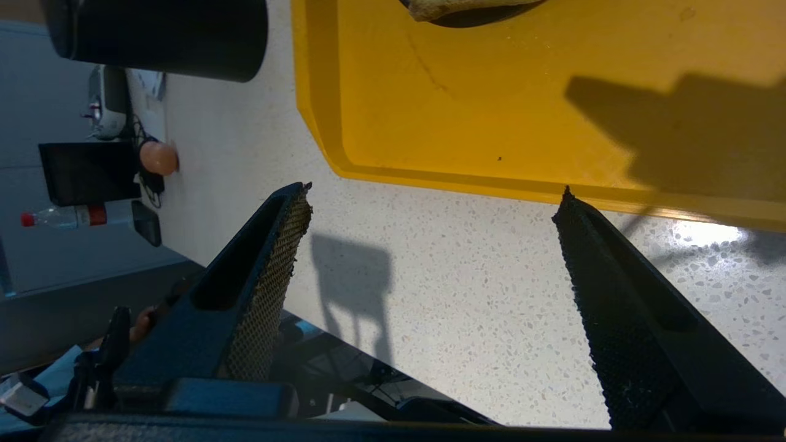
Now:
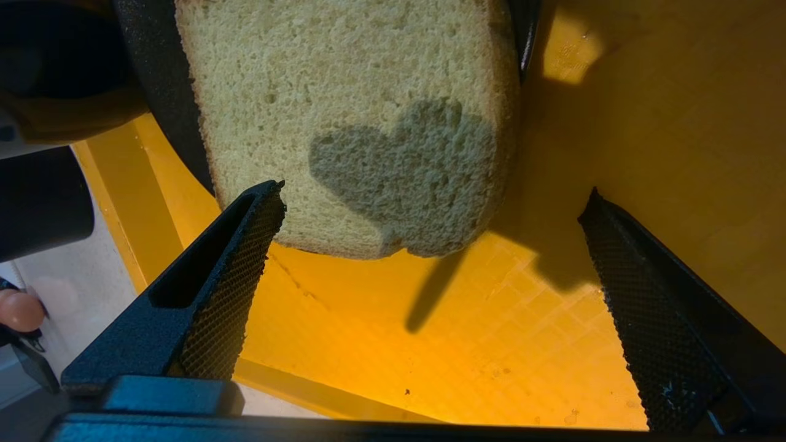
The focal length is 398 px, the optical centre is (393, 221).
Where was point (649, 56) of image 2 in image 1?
out of view
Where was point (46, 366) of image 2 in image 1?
[157, 220]
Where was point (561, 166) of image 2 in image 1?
out of view
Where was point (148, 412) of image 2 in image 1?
on the gripper
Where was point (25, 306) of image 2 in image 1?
[167, 154]
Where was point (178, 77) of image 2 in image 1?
out of view
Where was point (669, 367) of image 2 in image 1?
on the gripper
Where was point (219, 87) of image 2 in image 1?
out of view
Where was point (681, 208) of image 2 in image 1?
out of view
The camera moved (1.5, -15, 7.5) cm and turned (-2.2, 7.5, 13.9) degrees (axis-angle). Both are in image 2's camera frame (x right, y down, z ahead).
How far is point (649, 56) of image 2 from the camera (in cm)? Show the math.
Same point in image 1: out of view, so can't triangulate
Depth ≈ 10.0 cm
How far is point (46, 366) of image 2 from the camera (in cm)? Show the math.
Same point in image 1: (157, 220)
Lens distortion: small
Corrected for the turn = (157, 220) rotated by (2.2, -7.5, -13.9) degrees = (87, 273)
Disparity in y = 273 − 366 = -93 px
Pixels from centre = 273 − 221 = 52 px
Depth = (focal length × move down − pixels from centre × move ahead) ÷ disparity = (398 × (-15) − 52 × 7.5) ÷ (-93) = (-5970 − 390) ÷ (-93) = -6360 ÷ (-93) = 68.4 cm
